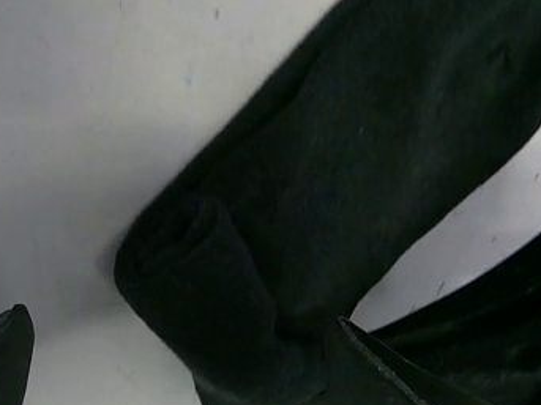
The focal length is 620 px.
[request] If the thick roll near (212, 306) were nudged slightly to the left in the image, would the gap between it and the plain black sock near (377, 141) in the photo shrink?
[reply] no
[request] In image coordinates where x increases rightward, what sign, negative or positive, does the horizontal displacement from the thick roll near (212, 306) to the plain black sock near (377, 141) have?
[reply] positive
